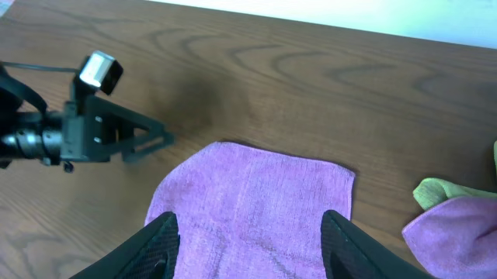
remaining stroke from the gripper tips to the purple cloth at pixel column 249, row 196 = 10 inches
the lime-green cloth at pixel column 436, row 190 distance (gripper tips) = 14 inches
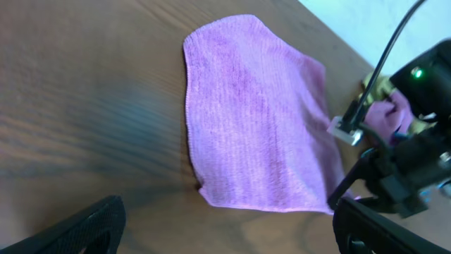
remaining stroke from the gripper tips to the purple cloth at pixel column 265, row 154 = 7 inches
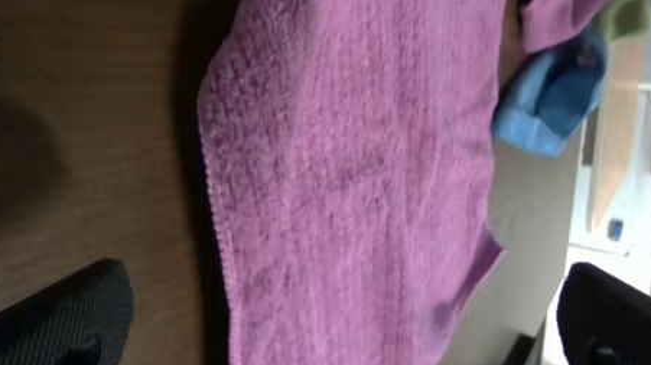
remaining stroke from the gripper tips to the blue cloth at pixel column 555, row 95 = 14 inches
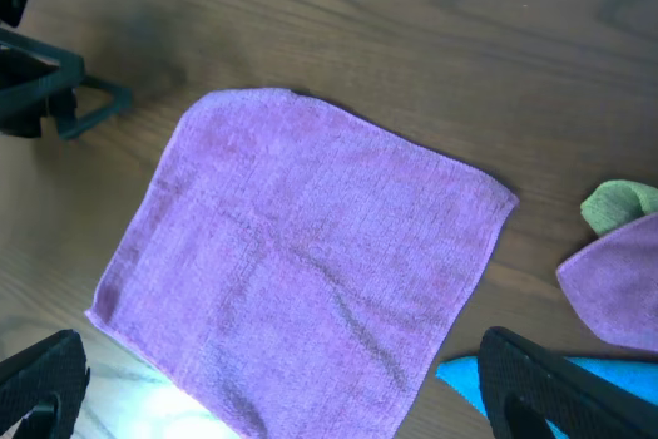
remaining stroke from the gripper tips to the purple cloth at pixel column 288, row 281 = 9 inches
